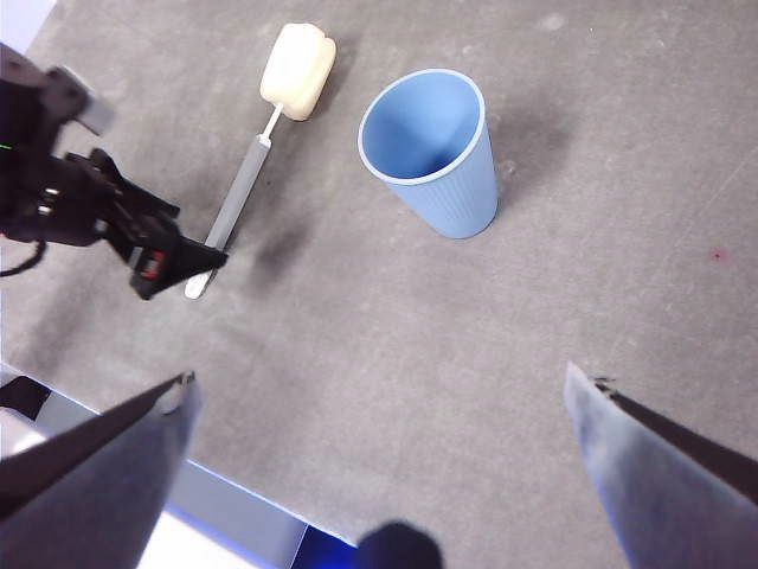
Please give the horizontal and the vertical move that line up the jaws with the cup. 3.4cm right and 1.7cm up should do it.
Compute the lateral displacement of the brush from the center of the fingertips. About 12.4cm left, I think.
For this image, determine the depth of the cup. I'd say 40.8cm.
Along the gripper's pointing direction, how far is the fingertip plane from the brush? 39.4cm ahead.
